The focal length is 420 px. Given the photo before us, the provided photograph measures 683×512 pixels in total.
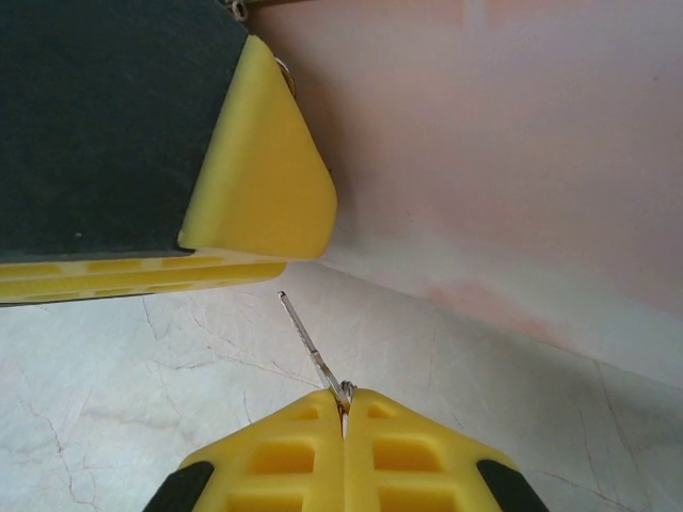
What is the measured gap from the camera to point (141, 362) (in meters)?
0.216

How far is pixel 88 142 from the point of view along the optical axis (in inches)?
1.98

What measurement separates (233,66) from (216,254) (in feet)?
0.093

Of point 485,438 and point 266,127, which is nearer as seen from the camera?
point 266,127

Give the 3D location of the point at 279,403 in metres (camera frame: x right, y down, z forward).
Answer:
(-0.023, 0.060, 0.171)

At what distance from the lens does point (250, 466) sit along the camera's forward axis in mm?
67

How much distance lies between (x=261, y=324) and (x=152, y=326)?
7.2 centimetres

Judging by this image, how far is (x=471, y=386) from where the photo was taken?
0.478ft

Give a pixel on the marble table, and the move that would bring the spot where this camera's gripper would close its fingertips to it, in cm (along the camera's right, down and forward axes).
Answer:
[117,373], offset (-11.6, 2.6, 12.5)

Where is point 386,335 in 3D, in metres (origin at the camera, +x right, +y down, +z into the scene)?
(0.020, 0.032, 0.170)

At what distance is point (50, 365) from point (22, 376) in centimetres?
2.2

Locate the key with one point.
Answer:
[312,350]

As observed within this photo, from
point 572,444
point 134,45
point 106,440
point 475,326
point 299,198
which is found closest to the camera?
point 134,45

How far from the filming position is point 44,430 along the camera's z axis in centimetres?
21.4

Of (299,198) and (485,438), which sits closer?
(299,198)

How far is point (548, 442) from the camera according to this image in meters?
0.127

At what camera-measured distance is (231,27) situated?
0.206 ft

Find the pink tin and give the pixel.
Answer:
(512, 139)

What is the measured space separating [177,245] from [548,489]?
0.126 metres

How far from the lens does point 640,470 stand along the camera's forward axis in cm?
11.5
